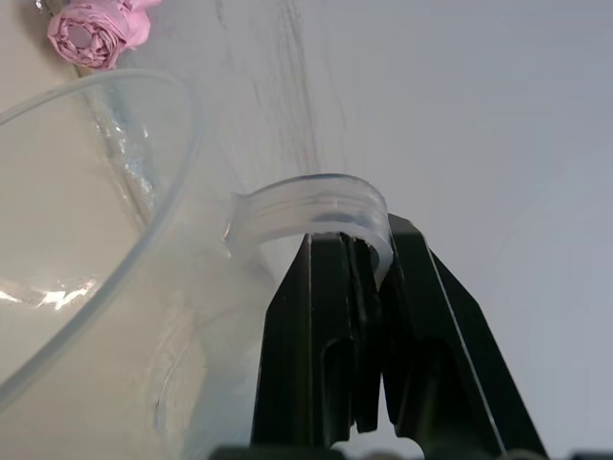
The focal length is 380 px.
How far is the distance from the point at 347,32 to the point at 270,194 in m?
0.539

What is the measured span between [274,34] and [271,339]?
0.556 m

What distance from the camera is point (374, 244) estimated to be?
72 millimetres

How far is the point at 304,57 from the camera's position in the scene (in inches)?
21.60

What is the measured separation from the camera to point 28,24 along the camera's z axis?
0.367 meters

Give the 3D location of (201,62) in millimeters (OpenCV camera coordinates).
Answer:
(-151, -232, 531)

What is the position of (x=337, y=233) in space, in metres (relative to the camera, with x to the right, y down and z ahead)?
(0.006, 0.001, 0.075)

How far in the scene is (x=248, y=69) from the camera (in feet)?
1.783

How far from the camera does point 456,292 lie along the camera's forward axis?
0.066 m

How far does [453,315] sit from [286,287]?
0.094 ft

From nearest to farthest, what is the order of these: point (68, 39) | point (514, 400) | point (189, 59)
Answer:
point (514, 400), point (68, 39), point (189, 59)

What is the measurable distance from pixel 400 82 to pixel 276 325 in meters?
0.577

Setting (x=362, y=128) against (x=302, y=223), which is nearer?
(x=302, y=223)

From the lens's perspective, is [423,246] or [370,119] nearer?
[423,246]

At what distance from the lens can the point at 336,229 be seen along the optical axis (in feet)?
0.244

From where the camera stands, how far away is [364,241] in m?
0.074

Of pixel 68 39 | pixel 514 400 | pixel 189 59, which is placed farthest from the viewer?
pixel 189 59

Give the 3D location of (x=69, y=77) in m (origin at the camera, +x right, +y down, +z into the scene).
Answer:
(-0.267, -0.167, 0.415)

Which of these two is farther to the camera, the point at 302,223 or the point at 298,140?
the point at 298,140

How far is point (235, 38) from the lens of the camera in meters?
0.528

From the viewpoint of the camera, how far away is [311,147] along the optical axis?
0.592 meters

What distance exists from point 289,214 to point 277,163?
20.66 inches

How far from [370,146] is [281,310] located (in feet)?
1.848
